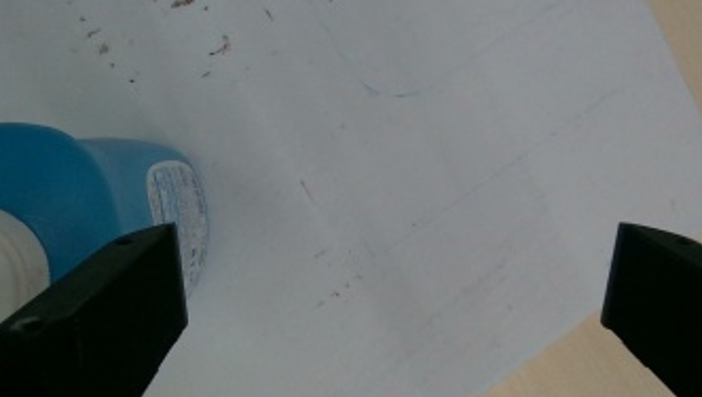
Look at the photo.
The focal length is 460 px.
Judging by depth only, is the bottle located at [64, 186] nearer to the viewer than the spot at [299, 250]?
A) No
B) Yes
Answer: B
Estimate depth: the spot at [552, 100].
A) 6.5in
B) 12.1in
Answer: B
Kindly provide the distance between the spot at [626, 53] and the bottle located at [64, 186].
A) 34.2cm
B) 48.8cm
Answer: A
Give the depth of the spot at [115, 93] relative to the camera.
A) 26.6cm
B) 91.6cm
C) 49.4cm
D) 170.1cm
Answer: A
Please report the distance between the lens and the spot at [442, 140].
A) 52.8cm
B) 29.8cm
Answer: B
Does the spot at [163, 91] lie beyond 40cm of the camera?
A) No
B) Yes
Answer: A
